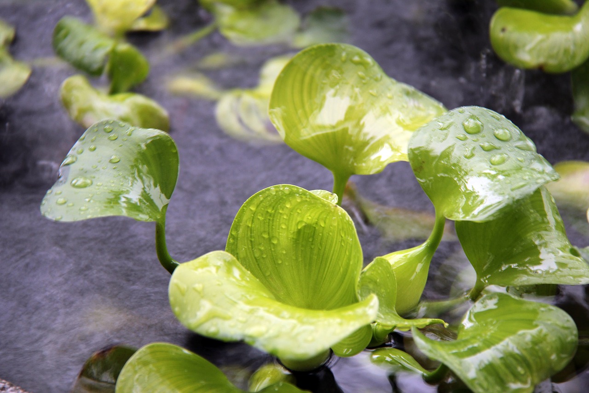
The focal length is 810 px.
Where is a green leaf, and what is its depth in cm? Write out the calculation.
Location: (257, 311)
Opposite edges: (170, 286), (353, 332)
Size in the image = sqrt((353 - 170)^2 + (332 - 286)^2) = 189 px
Actual size ≈ 6.4 cm
Depth = focal length * actual size / size in the image = 810 * 6.4 / 189 = 27.4 cm
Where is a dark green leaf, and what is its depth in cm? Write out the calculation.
Location: (476, 163)
Opposite edges: (408, 153), (557, 176)
Size in the image = sqrt((557 - 408)^2 + (176 - 153)^2) = 151 px
Actual size ≈ 5.9 cm
Depth = focal length * actual size / size in the image = 810 * 5.9 / 151 = 31.6 cm
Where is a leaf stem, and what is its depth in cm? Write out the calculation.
Location: (162, 245)
Opposite edges: (164, 207), (170, 273)
Size in the image = sqrt((170 - 164)^2 + (273 - 207)^2) = 66 px
Actual size ≈ 2.9 cm
Depth = focal length * actual size / size in the image = 810 * 2.9 / 66 = 35.6 cm
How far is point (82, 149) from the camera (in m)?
0.33
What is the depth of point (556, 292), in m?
0.37
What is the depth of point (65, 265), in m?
0.40
